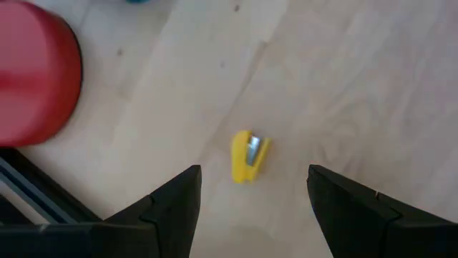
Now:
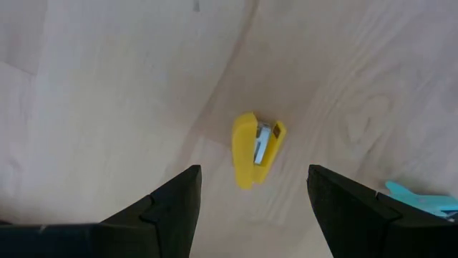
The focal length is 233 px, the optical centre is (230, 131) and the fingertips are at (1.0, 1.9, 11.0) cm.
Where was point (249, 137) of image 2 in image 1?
[242, 142]
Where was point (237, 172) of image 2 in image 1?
[234, 171]
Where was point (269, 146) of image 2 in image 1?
[258, 151]
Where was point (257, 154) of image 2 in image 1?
[248, 157]
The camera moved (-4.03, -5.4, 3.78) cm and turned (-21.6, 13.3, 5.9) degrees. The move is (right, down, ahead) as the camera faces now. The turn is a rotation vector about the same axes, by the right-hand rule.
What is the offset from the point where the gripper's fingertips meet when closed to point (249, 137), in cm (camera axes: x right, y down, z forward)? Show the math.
Same point in image 1: (242, 142)
Lens distortion: small
With the camera's turn undone = (242, 142) rotated by (21.6, -13.3, -5.9) degrees = (182, 52)
Parallax in y = 52 - 137 = -85 px
Pixels from centre = 52 - 131 = -79 px
Depth = (focal length * move down - pixels from centre * move ahead) / parallax = (233 * (-5.4) - (-79) * 3.78) / (-85) = (-1258.2 - (-298.62)) / (-85) = -959.58 / (-85) = 11.3 cm
Right of the camera = (x - centre x) * depth / focal length = (249 - 230) * 11.3 / 233 = 0.9 cm
Down from the camera = (y - centre y) * depth / focal length = (137 - 131) * 11.3 / 233 = 0.3 cm
From the fingertips = (right, down, depth) - fingertips = (0.9, 0.3, 11.3) - (1.0, 1.9, 11.0) = (-0.1, -1.6, 0.3) cm
If I closed now, would that point be between the fingertips? maybe
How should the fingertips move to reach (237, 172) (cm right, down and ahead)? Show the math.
Same point in image 1: (234, 171)
Lens distortion: small
With the camera's turn undone = (234, 171) rotated by (21.6, -13.3, -5.9) degrees = (178, 84)
Parallax in y = 84 - 172 = -88 px
Pixels from centre = 84 - 131 = -47 px
Depth = (focal length * move down - pixels from centre * move ahead) / parallax = (233 * (-5.4) - (-47) * 3.78) / (-88) = (-1258.2 - (-177.66)) / (-88) = -1080.54 / (-88) = 12.3 cm
Right of the camera = (x - centre x) * depth / focal length = (237 - 230) * 12.3 / 233 = 0.4 cm
Down from the camera = (y - centre y) * depth / focal length = (172 - 131) * 12.3 / 233 = 2.2 cm
From the fingertips = (right, down, depth) - fingertips = (0.4, 2.2, 12.3) - (1.0, 1.9, 11.0) = (-0.6, 0.3, 1.3) cm
If I closed now, would that point be between the fingertips? maybe
